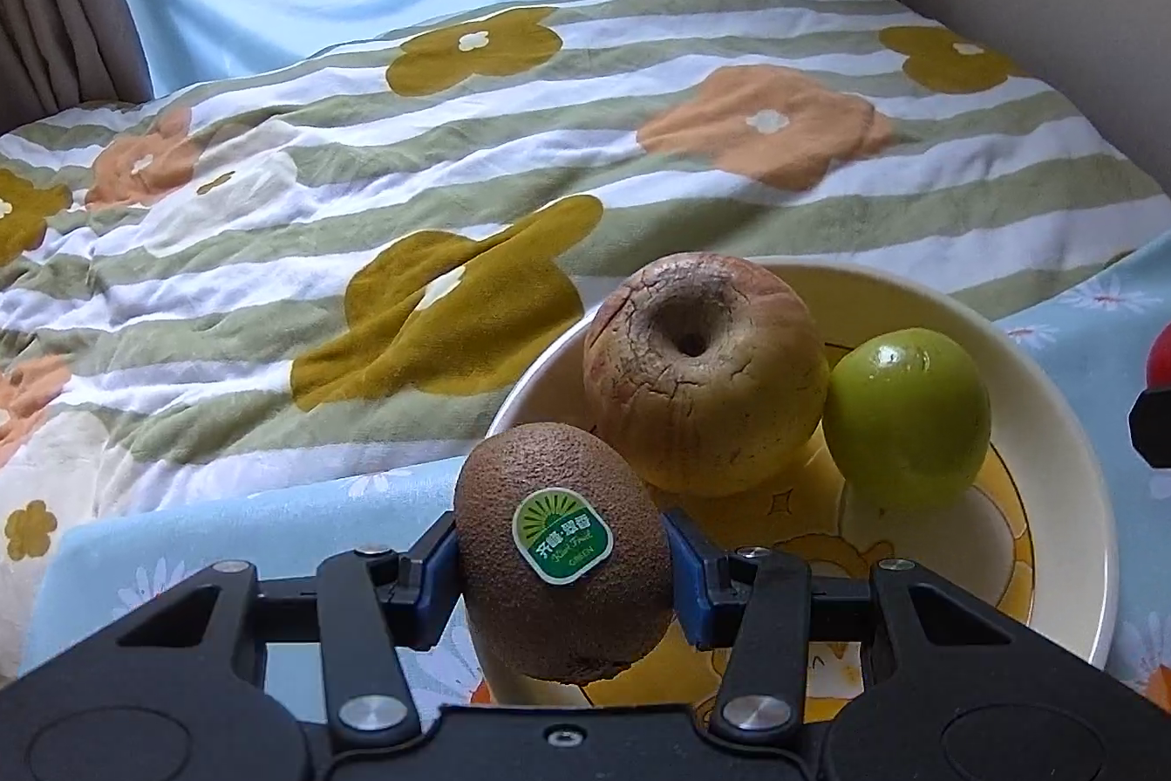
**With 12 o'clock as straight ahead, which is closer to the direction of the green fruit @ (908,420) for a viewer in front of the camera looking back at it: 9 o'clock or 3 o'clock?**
9 o'clock

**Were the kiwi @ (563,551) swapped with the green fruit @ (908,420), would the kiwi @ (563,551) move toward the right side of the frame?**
yes

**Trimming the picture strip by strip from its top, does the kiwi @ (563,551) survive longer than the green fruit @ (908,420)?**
yes

